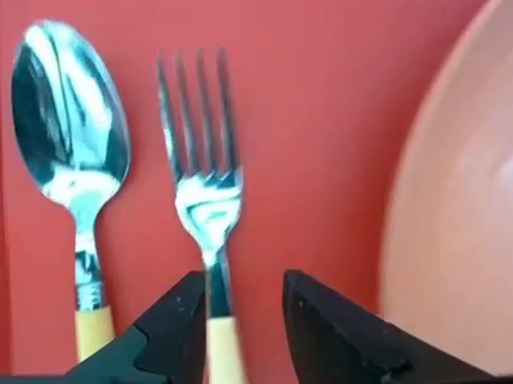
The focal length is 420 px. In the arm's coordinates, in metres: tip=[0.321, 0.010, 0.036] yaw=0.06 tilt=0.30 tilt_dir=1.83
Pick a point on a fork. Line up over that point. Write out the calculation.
Fork: at (209, 217)
Where the gripper would land: (236, 259)
Gap right in the picture ≈ -0.010 m
Gap up in the picture ≈ 0.017 m
Picture right, in the arm's axes = (cos(yaw), sin(yaw)) = (cos(0.06), sin(0.06)) = (0.998, 0.060)
Picture up, in the arm's axes = (-sin(yaw), cos(yaw)) = (-0.060, 0.998)
Move = gap right * picture right + gap up * picture up = -0.010 * (0.998, 0.060) + 0.017 * (-0.060, 0.998) = (-0.011, 0.016) m
Goal = tip + move = (0.321, 0.010) + (-0.011, 0.016) = (0.310, 0.026) m
Length of the move = sqrt((-0.011)^2 + 0.016^2) = 0.019 m
Lined up before the move (within 0.02 m)? 0.019 < 0.02, so yes
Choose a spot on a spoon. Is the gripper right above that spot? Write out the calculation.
Spoon: at (72, 126)
Where the gripper would land: (236, 259)
Gap right in the picture ≈ -0.062 m
Gap up in the picture ≈ 0.052 m
Picture right, in the arm's axes = (cos(yaw), sin(yaw)) = (cos(0.06), sin(0.06)) = (0.998, 0.060)
Picture up, in the arm's axes = (-sin(yaw), cos(yaw)) = (-0.060, 0.998)
Move = gap right * picture right + gap up * picture up = -0.062 * (0.998, 0.060) + 0.052 * (-0.060, 0.998) = (-0.065, 0.048) m
Goal = tip + move = (0.321, 0.010) + (-0.065, 0.048) = (0.256, 0.058) m
Length of the move = sqrt((-0.065)^2 + 0.048^2) = 0.081 m
Lined up (within 0.02 m)? 0.081 >= 0.02, so no
